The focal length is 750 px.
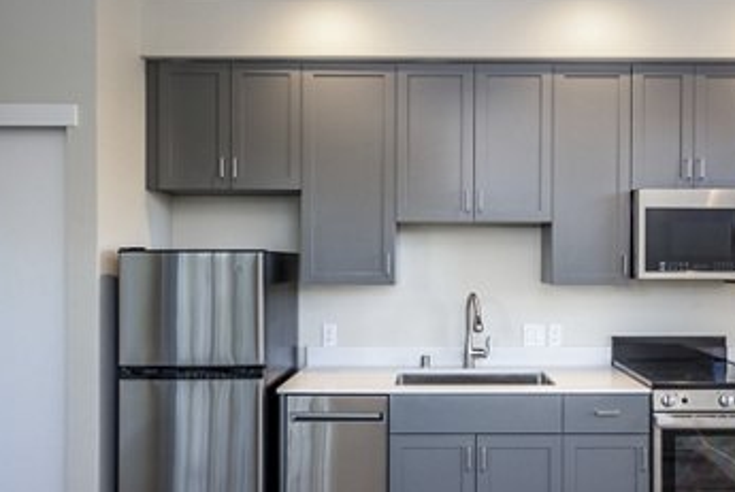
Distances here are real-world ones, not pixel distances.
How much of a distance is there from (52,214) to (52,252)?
0.15 m

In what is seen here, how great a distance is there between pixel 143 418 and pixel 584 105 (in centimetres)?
237

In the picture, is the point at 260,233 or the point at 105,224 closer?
the point at 105,224

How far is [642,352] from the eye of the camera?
12.0ft

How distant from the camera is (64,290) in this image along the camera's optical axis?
3183mm

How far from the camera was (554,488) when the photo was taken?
9.93 ft

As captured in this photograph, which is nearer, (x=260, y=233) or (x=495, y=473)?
(x=495, y=473)

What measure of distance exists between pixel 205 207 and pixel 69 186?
82 cm

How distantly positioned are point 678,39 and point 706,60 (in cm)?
17

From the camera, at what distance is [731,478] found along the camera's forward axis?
294cm

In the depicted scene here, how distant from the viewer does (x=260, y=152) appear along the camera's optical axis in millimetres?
3614

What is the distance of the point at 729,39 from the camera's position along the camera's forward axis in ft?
11.0

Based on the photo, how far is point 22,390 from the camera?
320 centimetres

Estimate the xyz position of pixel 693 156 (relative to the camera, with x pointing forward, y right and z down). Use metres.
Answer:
(3.41, 1.51, -0.42)

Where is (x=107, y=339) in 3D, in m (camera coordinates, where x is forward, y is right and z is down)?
(3.19, -1.05, 0.39)

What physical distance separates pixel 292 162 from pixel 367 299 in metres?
0.78

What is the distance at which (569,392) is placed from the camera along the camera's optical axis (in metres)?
3.05

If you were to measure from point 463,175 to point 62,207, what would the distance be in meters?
1.70

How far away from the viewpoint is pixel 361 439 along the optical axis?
3.12 metres

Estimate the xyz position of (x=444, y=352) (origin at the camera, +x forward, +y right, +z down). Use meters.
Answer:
(3.78, 0.39, 0.54)
